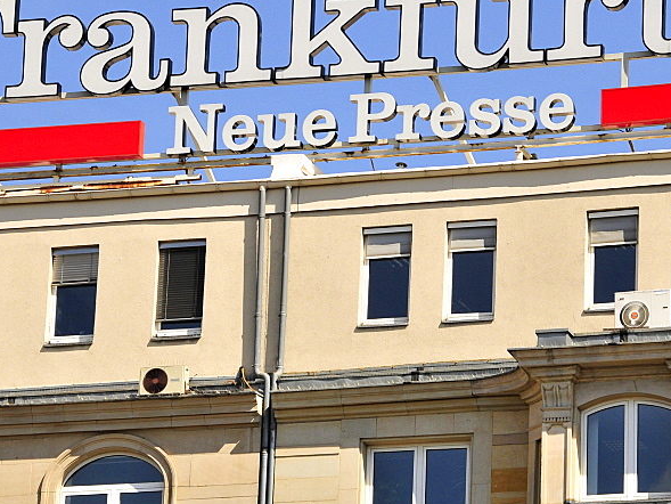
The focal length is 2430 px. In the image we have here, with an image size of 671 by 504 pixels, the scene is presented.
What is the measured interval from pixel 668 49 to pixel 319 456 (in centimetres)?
1211

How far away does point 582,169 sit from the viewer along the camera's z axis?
5138 centimetres

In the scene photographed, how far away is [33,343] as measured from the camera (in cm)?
5347

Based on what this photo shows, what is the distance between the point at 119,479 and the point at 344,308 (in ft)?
19.7

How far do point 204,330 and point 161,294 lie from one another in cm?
140

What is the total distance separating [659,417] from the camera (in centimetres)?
4746

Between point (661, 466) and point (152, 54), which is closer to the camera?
point (661, 466)

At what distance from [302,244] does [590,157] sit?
21.6 feet

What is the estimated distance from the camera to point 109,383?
5258 centimetres

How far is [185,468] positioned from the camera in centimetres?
5129

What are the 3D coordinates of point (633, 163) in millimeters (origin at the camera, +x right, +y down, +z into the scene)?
(6286, -1858, 51017)

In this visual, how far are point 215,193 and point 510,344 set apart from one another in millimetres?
7767

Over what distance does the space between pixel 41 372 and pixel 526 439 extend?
11116mm

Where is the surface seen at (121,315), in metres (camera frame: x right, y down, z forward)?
(-4.67, 1.38, 53.14)

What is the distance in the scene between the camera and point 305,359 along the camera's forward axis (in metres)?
51.8

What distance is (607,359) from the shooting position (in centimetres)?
4755

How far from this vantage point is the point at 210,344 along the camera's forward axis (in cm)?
5249

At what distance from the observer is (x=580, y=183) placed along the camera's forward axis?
51.3m

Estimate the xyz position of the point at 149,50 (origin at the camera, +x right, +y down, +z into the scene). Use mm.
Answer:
(-4437, -4805, 58046)
